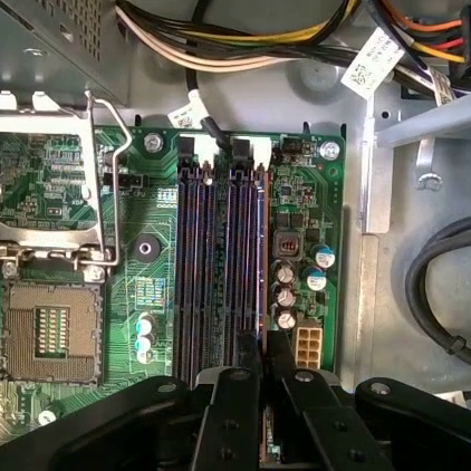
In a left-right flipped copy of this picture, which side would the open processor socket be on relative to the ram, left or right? right
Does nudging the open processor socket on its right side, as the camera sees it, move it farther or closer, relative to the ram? farther
